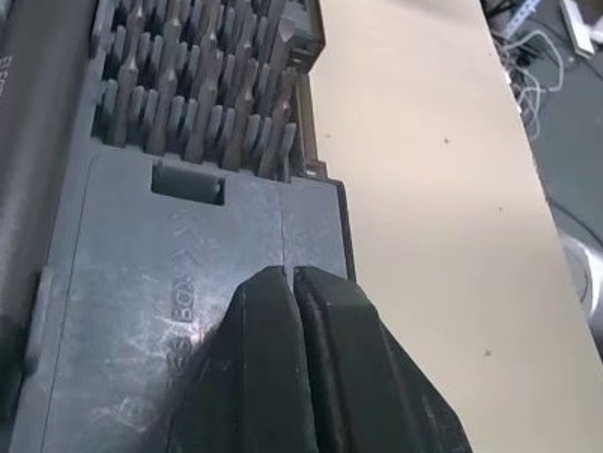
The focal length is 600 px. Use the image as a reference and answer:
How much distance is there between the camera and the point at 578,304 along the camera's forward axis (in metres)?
0.168

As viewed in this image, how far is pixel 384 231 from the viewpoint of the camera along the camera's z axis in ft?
0.504

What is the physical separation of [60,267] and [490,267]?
11.3cm

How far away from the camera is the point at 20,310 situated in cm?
8.0

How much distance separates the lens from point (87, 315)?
89 mm

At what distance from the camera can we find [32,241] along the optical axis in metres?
0.087

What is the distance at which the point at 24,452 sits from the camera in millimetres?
75

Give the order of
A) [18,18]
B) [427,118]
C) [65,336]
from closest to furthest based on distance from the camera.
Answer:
[65,336] → [18,18] → [427,118]

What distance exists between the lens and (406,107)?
186mm

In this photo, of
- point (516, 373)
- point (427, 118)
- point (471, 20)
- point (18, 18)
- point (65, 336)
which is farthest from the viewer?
point (471, 20)

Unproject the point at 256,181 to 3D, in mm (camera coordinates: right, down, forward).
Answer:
(-9, -9, 118)

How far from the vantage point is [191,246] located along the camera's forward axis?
0.343 ft

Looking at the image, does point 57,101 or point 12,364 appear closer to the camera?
point 12,364

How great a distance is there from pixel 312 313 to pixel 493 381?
7.5 centimetres

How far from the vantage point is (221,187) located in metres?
0.114

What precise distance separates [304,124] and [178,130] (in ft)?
0.105

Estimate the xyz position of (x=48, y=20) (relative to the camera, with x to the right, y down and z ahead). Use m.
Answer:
(-0.048, -0.040, 0.110)

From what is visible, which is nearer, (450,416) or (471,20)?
(450,416)

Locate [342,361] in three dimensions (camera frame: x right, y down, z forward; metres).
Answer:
(0.005, 0.016, 0.069)

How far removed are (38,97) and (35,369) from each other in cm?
4.8

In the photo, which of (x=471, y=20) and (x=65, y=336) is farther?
(x=471, y=20)
